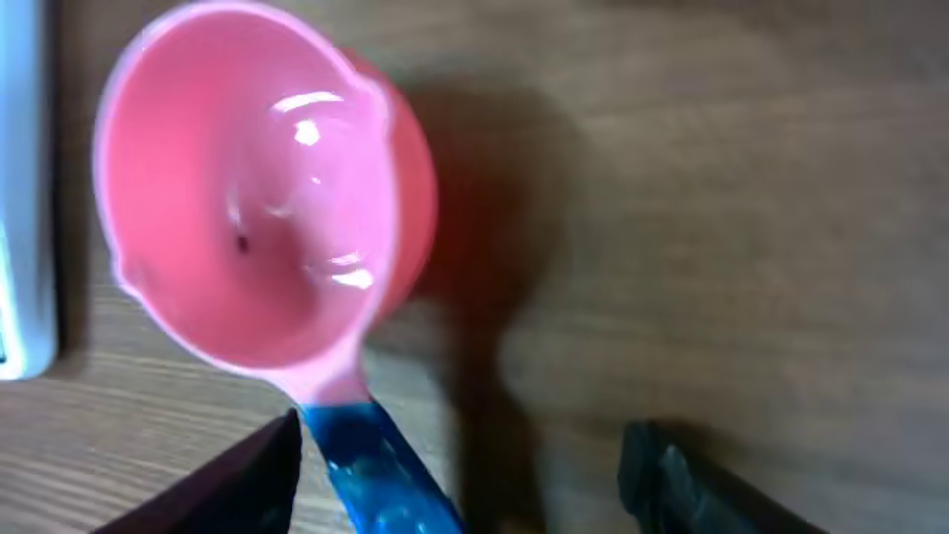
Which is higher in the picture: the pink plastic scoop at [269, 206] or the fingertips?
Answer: the pink plastic scoop at [269, 206]
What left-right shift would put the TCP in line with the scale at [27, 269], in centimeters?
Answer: 16.1 centimeters left
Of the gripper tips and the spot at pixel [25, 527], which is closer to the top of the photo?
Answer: the gripper tips
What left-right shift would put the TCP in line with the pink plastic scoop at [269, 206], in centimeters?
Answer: 5.3 centimeters left
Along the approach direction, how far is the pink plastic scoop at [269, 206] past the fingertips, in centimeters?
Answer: around 4.9 centimeters
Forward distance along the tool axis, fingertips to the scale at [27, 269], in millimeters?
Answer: around 84 millimeters
